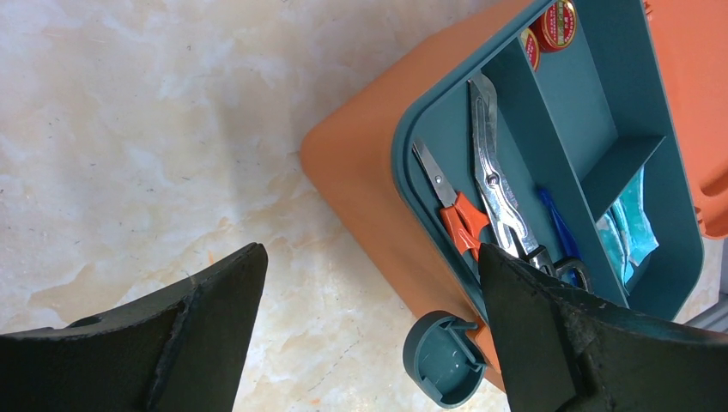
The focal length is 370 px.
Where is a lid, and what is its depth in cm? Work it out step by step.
Location: (443, 360)
Edges: (418, 384), (476, 326)
Apparent size = √((476 − 418)² + (384 − 326)²) = 82 px
True size ≈ 3.6 cm
Distance = focal length × true size / apparent size = 370 × 3.6 / 82 = 16.2 cm
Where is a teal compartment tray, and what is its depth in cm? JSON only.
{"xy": [585, 122], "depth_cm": 20.6}
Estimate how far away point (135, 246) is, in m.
0.201
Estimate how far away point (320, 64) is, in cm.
23.7
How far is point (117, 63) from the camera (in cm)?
18.7
